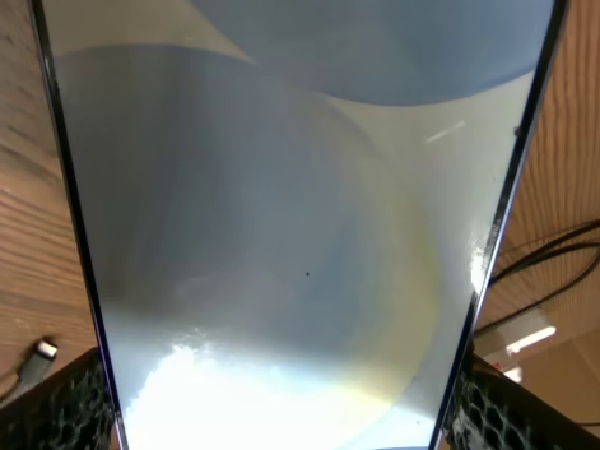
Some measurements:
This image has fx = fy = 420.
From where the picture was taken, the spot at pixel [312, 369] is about 8.7 cm away.
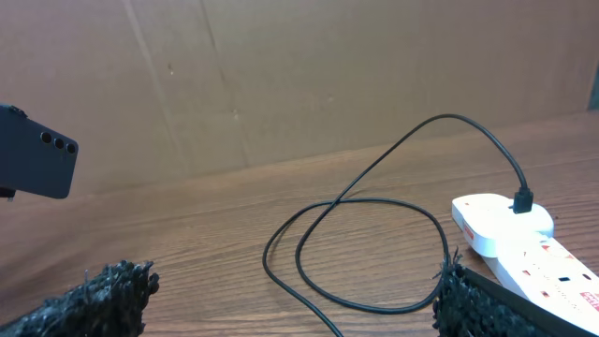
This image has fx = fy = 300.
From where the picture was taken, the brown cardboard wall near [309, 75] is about 58.0 cm away.
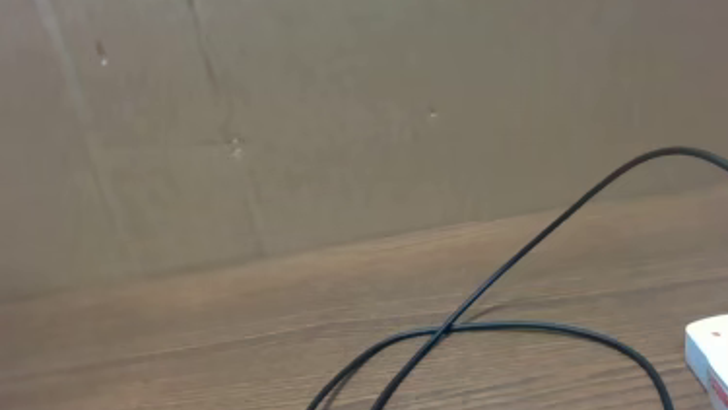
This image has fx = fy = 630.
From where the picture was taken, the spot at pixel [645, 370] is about 37.9 cm away.
